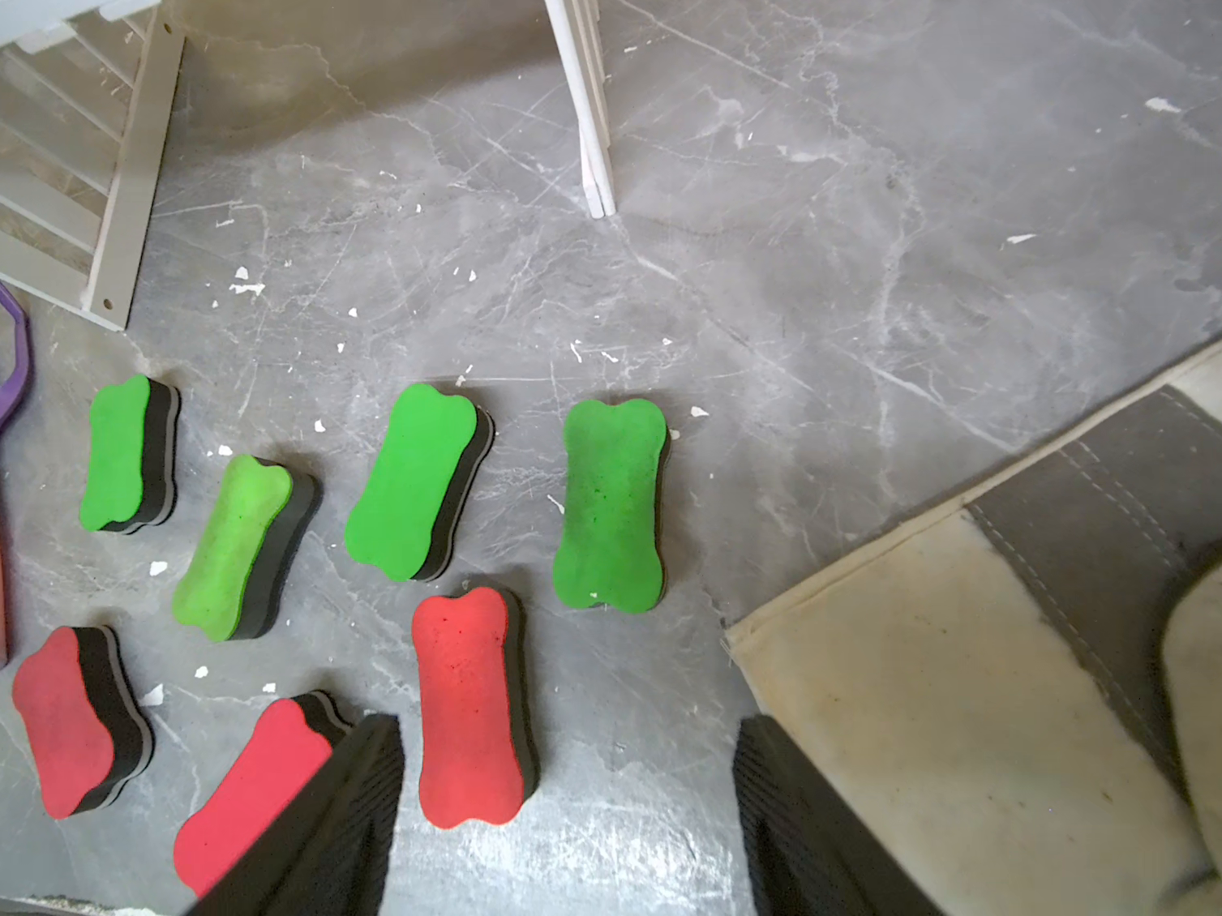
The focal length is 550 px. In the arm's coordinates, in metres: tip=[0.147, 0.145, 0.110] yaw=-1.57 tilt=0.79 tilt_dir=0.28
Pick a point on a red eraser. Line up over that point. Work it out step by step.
Red eraser: pixel (479, 762)
Where the gripper would land: (643, 673)
Error right in the picture ≈ -0.053 m
Error up in the picture ≈ -0.026 m
Picture right, in the arm's axes = (cos(yaw), sin(yaw)) = (cos(-1.57), sin(-1.57)) = (0.001, -1.000)
Picture up, in the arm's axes = (-sin(yaw), cos(yaw)) = (1.000, 0.001)
Move = error right × picture right + error up × picture up = -0.053 × (0.001, -1.000) + (-0.026) × (1.000, 0.001) = (-0.026, 0.053) m
Goal = tip + move = (0.147, 0.145) + (-0.026, 0.053) = (0.121, 0.198) m
Length of the move = √((-0.026)² + 0.053²) = 0.059 m
Already lined up (within 0.02 m)? 0.059 ≥ 0.02, so no
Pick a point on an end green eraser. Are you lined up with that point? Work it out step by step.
End green eraser: pixel (128, 498)
Where the gripper would land: (643, 673)
Error right in the picture ≈ -0.238 m
Error up in the picture ≈ 0.065 m
Picture right, in the arm's axes = (cos(yaw), sin(yaw)) = (cos(-1.57), sin(-1.57)) = (0.001, -1.000)
Picture up, in the arm's axes = (-sin(yaw), cos(yaw)) = (1.000, 0.001)
Move = error right × picture right + error up × picture up = -0.238 × (0.001, -1.000) + 0.065 × (1.000, 0.001) = (0.065, 0.238) m
Goal = tip + move = (0.147, 0.145) + (0.065, 0.238) = (0.212, 0.383) m
Length of the move = √(0.065² + 0.238²) = 0.247 m
Lined up (within 0.02 m)? 0.247 ≥ 0.02, so no
